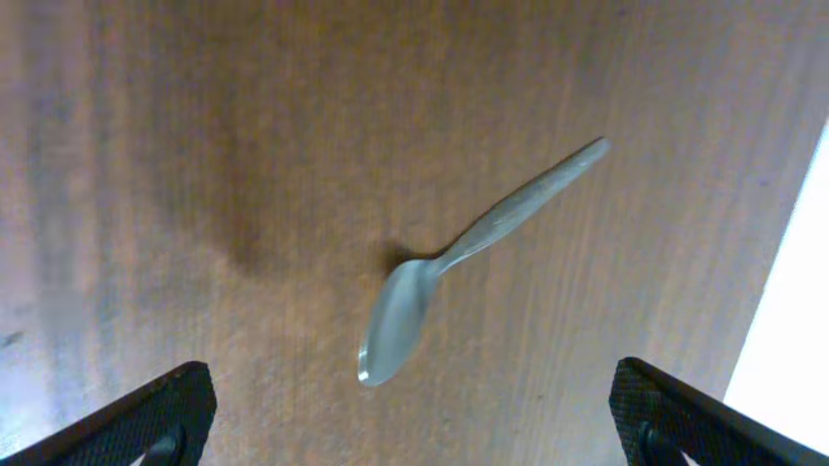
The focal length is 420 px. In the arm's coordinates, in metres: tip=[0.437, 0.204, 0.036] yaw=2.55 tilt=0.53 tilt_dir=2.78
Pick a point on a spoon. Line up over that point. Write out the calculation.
Spoon: pixel (398, 312)
Going straight down, the gripper lands at: (340, 297)
Offset right in the image: about 0.019 m
Offset up in the image: about -0.009 m
Image right, in the arm's axes = (cos(yaw), sin(yaw)) = (cos(2.55), sin(2.55)) = (-0.830, 0.558)
Image up, in the arm's axes = (-sin(yaw), cos(yaw)) = (-0.558, -0.830)
Move = offset right * image right + offset up * image up = 0.019 * (-0.830, 0.558) + (-0.009) * (-0.558, -0.830) = (-0.011, 0.018) m
Target = tip + move = (0.437, 0.204) + (-0.011, 0.018) = (0.426, 0.222) m
Length of the move = sqrt((-0.011)^2 + 0.018^2) = 0.021 m
Lined up before moving (within 0.02 m)? 0.021 >= 0.02, so no
